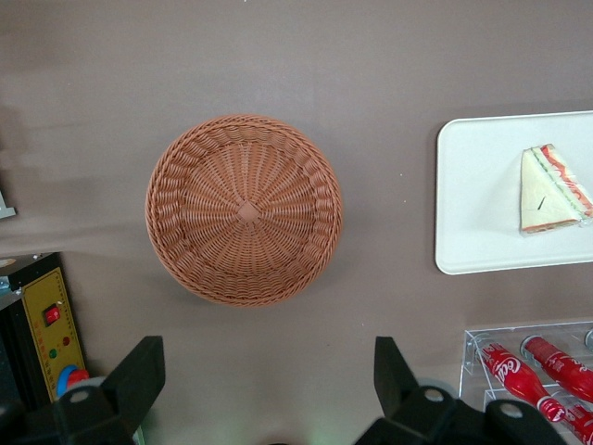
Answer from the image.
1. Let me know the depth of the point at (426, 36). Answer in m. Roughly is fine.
0.55 m
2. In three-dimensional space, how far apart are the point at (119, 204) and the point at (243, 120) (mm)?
247 mm
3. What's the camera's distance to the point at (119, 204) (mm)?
577 mm
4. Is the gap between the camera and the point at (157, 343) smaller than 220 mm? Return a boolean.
True
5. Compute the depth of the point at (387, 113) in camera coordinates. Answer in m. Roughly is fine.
0.58 m
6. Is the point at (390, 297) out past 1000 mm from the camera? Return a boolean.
False
